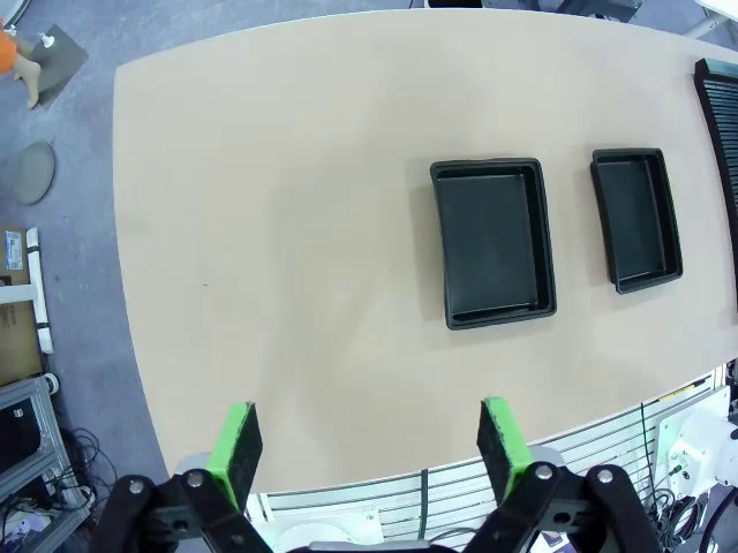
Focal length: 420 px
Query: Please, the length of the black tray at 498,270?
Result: 0.187 m.
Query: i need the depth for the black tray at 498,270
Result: 0.488 m.
